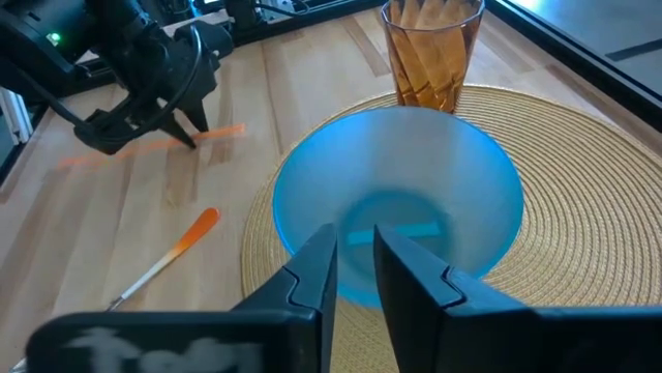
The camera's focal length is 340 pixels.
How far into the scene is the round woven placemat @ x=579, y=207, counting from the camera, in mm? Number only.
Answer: 274
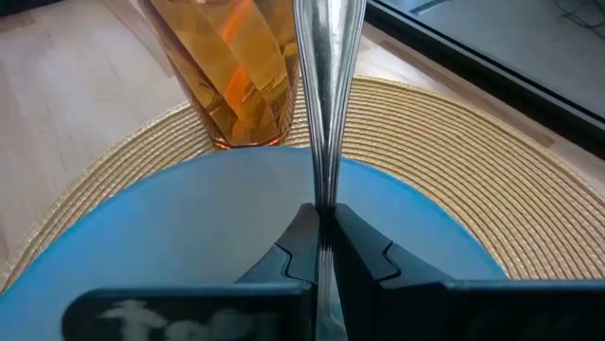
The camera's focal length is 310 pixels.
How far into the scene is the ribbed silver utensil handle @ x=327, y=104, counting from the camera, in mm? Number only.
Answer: 94
